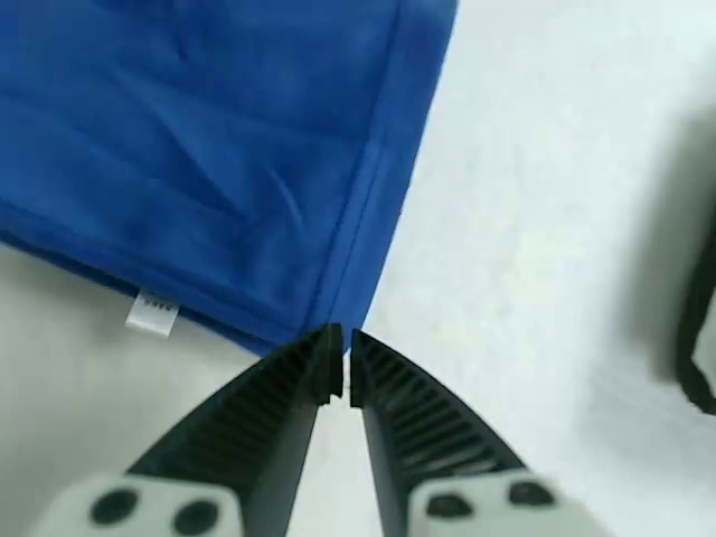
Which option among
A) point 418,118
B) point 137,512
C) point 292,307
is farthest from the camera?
point 418,118

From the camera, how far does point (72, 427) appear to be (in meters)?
0.177

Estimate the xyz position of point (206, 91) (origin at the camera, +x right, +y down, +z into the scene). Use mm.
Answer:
(-60, -66, 187)

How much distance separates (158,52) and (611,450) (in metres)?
0.228

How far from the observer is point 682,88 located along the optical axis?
226 mm

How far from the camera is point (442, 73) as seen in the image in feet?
0.702

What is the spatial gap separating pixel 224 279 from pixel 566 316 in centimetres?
13.3

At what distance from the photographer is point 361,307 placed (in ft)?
0.609

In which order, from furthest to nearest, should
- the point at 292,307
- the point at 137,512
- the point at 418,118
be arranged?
the point at 418,118
the point at 292,307
the point at 137,512

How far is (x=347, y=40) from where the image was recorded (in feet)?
0.634

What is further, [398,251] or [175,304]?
[398,251]

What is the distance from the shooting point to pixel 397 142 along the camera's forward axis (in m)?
0.188

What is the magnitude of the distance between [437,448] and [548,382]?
12.7 centimetres

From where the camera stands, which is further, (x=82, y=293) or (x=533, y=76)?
(x=533, y=76)

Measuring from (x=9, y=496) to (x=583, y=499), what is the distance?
0.205 metres

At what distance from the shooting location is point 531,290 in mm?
203

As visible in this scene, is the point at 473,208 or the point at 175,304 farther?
the point at 473,208

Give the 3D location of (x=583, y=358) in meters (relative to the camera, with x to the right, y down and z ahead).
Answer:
(0.085, 0.036, 0.201)

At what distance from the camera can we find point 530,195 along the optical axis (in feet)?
0.687

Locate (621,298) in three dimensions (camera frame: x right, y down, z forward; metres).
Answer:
(0.103, 0.012, 0.207)

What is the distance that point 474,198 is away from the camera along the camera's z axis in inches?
8.13

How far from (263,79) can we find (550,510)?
172mm

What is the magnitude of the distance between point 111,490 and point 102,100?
0.493 feet
